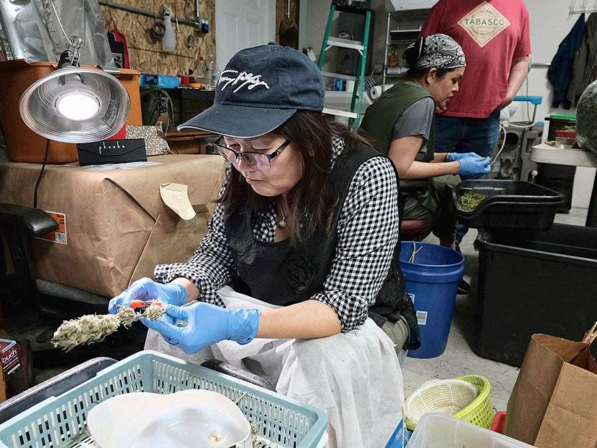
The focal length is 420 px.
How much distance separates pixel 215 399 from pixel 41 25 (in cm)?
163

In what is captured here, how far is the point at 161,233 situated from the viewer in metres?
1.45

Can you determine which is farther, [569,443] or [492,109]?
[492,109]

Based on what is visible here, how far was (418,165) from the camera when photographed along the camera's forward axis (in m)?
1.87

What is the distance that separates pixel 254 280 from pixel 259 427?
1.44 ft

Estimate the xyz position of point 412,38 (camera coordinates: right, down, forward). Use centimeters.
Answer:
(141, -231, 523)

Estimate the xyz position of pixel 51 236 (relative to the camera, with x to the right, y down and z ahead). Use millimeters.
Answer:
(-818, 42, 1369)

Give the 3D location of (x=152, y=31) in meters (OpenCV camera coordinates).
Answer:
(-1.22, -1.61, 3.46)

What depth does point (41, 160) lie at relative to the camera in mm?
1493

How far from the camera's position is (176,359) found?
839 millimetres

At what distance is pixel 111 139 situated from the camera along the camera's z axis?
1.52 metres

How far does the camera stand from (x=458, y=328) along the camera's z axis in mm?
2087

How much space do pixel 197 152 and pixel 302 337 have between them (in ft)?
6.14

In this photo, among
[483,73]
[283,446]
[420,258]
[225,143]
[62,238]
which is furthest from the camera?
[483,73]

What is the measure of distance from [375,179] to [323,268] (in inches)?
9.9

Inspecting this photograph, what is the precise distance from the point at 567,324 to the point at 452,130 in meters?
1.27

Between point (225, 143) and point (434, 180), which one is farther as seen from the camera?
point (434, 180)

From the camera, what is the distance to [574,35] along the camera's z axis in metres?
4.47

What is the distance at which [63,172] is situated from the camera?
4.40ft

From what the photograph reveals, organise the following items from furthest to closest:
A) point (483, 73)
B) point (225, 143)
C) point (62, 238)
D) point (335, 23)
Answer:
point (335, 23)
point (483, 73)
point (62, 238)
point (225, 143)

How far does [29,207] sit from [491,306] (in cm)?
173

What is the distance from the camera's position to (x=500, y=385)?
1645mm

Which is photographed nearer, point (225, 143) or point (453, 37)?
point (225, 143)
